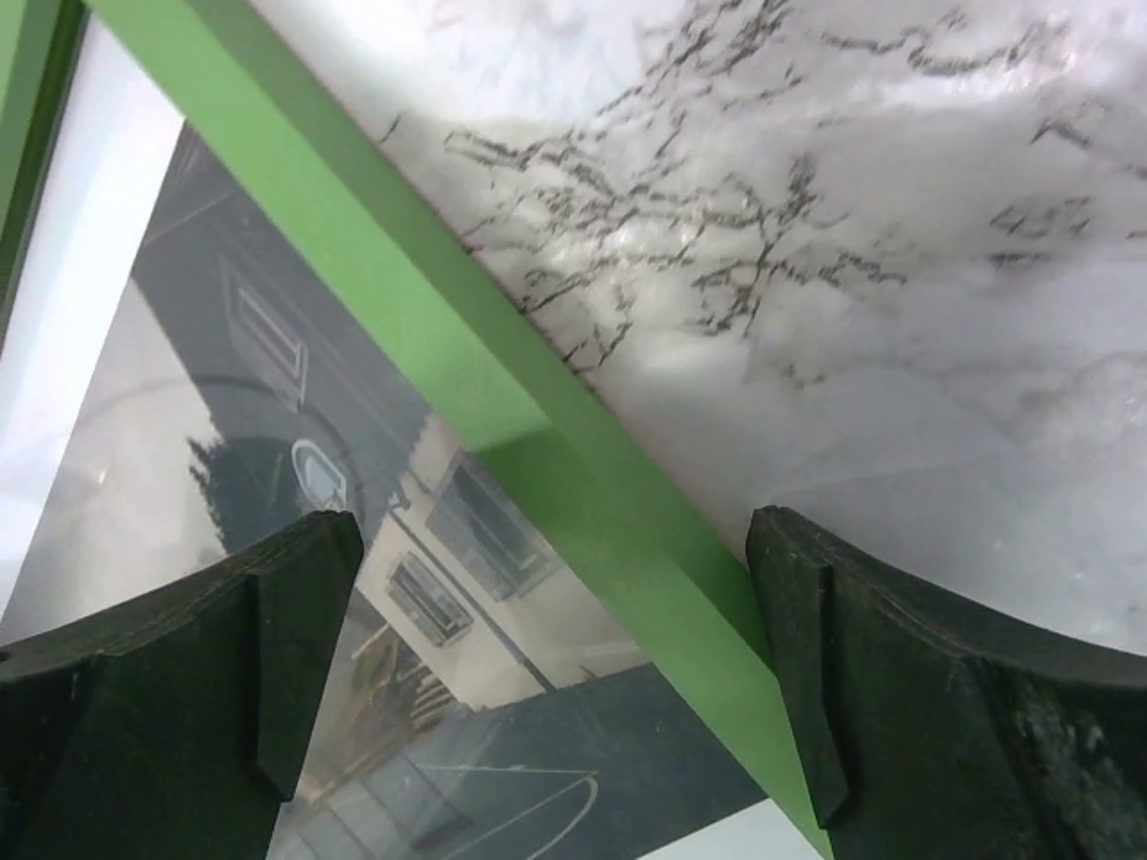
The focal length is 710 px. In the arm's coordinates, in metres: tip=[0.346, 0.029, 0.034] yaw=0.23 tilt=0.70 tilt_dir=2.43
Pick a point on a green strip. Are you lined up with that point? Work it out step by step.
Green strip: at (576, 473)
Spot straight below the gripper: (554, 522)
Gap right in the image ≈ 0.005 m
Gap up in the image ≈ 0.012 m
Image right, in the arm's axes = (cos(yaw), sin(yaw)) = (cos(0.23), sin(0.23)) = (0.974, 0.228)
Image up, in the arm's axes = (-sin(yaw), cos(yaw)) = (-0.228, 0.974)
Move = gap right × image right + gap up × image up = 0.005 × (0.974, 0.228) + 0.012 × (-0.228, 0.974) = (0.002, 0.013) m
Goal = tip + move = (0.346, 0.029) + (0.002, 0.013) = (0.348, 0.042) m
Length of the move = √(0.002² + 0.013²) = 0.013 m
Lined up (within 0.02 m)? 0.013 < 0.02, so yes
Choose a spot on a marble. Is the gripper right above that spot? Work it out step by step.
Marble: at (827, 237)
Spot straight below the gripper: (554, 522)
Gap right in the image ≈ 0.048 m
Gap up in the image ≈ 0.059 m
Image right, in the arm's axes = (cos(yaw), sin(yaw)) = (cos(0.23), sin(0.23)) = (0.974, 0.228)
Image up, in the arm's axes = (-sin(yaw), cos(yaw)) = (-0.228, 0.974)
Move = gap right × image right + gap up × image up = 0.048 × (0.974, 0.228) + 0.059 × (-0.228, 0.974) = (0.033, 0.068) m
Goal = tip + move = (0.346, 0.029) + (0.033, 0.068) = (0.379, 0.097) m
Length of the move = √(0.033² + 0.068²) = 0.076 m
Lined up (within 0.02 m)? 0.076 ≥ 0.02, so no
